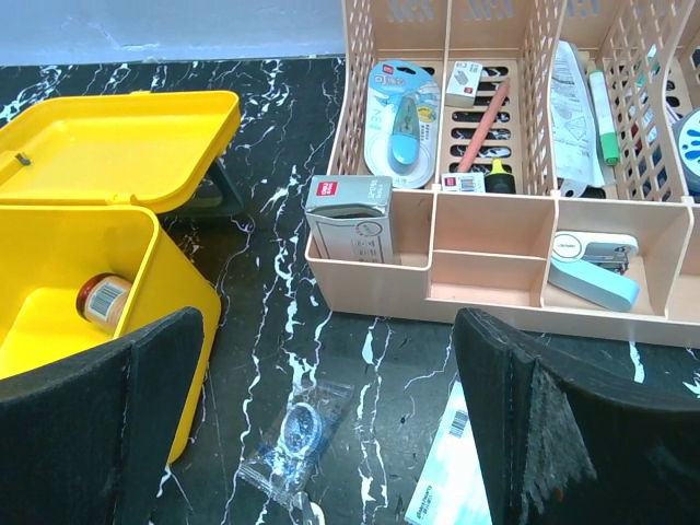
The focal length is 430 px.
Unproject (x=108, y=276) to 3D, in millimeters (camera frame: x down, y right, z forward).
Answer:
(8, -204, 361)

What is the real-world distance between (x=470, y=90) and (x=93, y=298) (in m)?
0.402

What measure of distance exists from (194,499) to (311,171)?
308 mm

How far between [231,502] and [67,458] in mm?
268

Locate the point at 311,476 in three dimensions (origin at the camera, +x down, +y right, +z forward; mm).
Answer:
(150, -28, 305)

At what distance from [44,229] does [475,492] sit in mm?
360

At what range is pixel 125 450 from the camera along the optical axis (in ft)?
0.310

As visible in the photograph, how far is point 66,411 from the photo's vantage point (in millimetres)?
74

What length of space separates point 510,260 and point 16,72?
0.708 metres

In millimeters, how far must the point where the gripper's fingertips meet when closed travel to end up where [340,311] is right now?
214

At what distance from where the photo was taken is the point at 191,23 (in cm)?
54.7

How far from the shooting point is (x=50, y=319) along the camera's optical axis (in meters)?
0.392

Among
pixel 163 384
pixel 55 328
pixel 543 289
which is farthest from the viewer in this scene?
pixel 55 328

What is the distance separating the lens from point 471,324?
13.0 cm

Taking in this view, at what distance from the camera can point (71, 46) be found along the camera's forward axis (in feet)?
1.950

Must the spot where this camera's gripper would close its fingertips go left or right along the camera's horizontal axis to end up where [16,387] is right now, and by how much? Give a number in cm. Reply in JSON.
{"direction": "left", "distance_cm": 5.1}

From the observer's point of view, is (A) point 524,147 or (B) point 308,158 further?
(B) point 308,158

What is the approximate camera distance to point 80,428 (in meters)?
0.078

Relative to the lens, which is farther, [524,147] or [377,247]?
[524,147]

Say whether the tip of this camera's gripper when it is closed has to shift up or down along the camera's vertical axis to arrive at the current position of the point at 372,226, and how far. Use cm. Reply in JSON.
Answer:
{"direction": "up", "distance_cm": 4.2}

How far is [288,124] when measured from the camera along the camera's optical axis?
1.578 ft

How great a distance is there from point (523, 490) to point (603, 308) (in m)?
0.256

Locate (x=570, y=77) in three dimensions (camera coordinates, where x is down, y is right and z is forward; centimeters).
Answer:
(-18.6, 21.5, 41.8)

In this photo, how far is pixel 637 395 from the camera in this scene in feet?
0.230

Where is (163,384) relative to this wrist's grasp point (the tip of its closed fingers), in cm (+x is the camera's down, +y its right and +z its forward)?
(1.5, -4.2, -3.4)

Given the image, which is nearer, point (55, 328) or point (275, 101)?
point (55, 328)

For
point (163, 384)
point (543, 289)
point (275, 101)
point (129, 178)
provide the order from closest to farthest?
1. point (163, 384)
2. point (543, 289)
3. point (129, 178)
4. point (275, 101)
